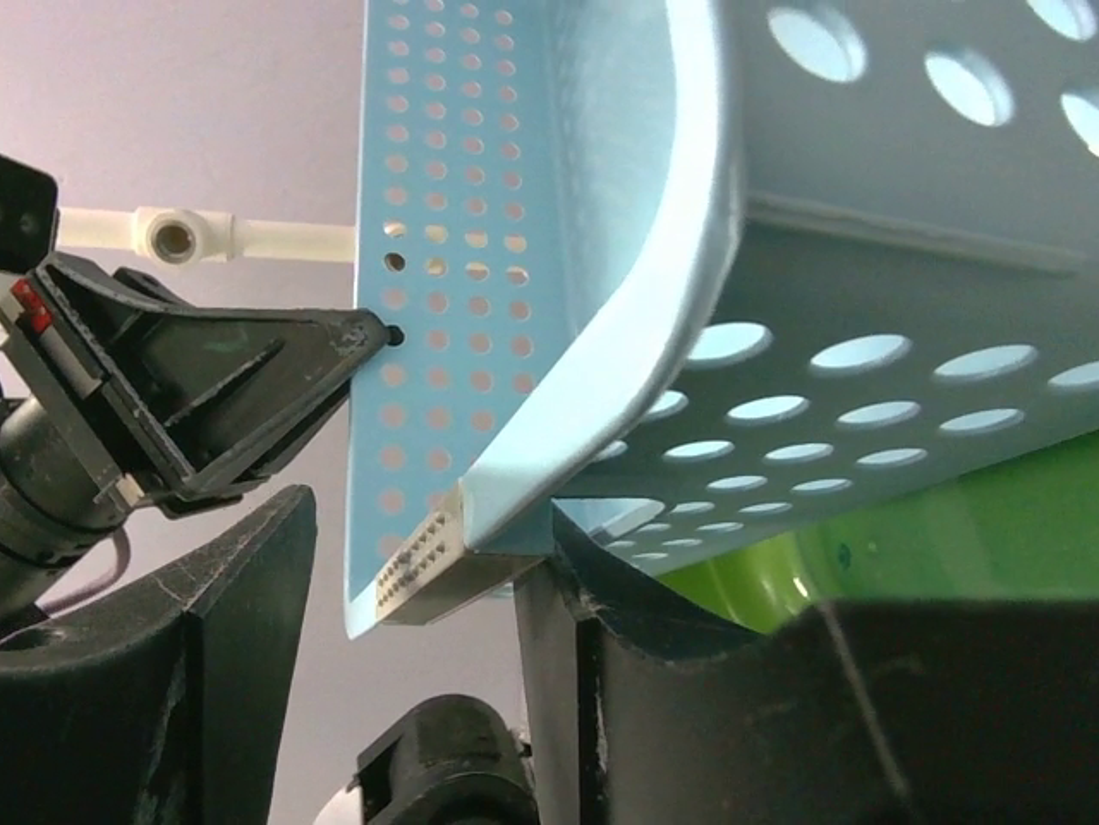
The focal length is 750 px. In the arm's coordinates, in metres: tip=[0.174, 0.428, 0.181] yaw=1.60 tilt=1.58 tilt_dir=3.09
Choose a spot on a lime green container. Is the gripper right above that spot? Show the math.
Lime green container: at (1038, 528)
Where the gripper would land: (663, 521)
Offset right in the image ≈ -0.016 m, ignoring height (the point only appears right of the landing spot because of the viewpoint)
Offset up in the image ≈ 0.019 m
Image right, in the arm's axes = (cos(yaw), sin(yaw)) = (cos(1.60), sin(1.60)) = (-0.029, 1.000)
Image up, in the arm's axes = (-sin(yaw), cos(yaw)) = (-1.000, -0.029)
Move = offset right × image right + offset up × image up = -0.016 × (-0.029, 1.000) + 0.019 × (-1.000, -0.029) = (-0.019, -0.017) m
New position = tip + move = (0.174, 0.428) + (-0.019, -0.017) = (0.155, 0.411) m
Length of the move = √((-0.019)² + (-0.017)²) = 0.025 m
Lined up (within 0.02 m)? 0.025 ≥ 0.02, so no
